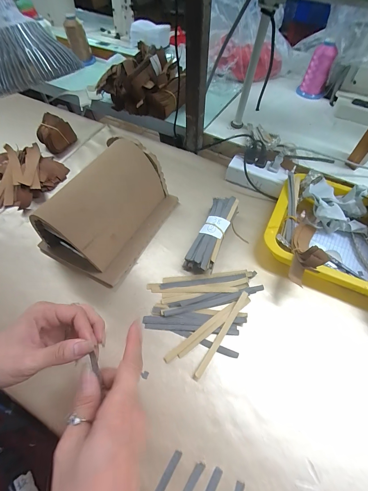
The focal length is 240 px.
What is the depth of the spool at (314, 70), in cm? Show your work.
Edges: (327, 42), (307, 98)
Actual size ≈ 14.3 cm
Size in pixels = √((327 - 307)² + (98 - 42)²) = 59 px
Depth = focal length × actual size / size in pixels = 240 × 14.3 / 59 = 58.2 cm
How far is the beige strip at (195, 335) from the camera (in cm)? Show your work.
Edges: (164, 361), (234, 305)
Actual size ≈ 12.5 cm
Size in pixels = √((234 - 164)² + (361 - 305)²) = 90 px
Depth = focal length × actual size / size in pixels = 240 × 12.5 / 90 = 33.3 cm
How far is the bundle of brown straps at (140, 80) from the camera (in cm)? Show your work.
Edges: (120, 110), (173, 60)
Actual size ≈ 17.1 cm
Size in pixels = √((173 - 120)² + (110 - 60)²) = 73 px
Depth = focal length × actual size / size in pixels = 240 × 17.1 / 73 = 56.2 cm
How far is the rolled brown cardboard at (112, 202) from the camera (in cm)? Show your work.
Edges: (50, 257), (155, 156)
Actual size ≈ 24.1 cm
Size in pixels = √((155 - 50)² + (257 - 156)²) = 146 px
Depth = focal length × actual size / size in pixels = 240 × 24.1 / 146 = 39.6 cm
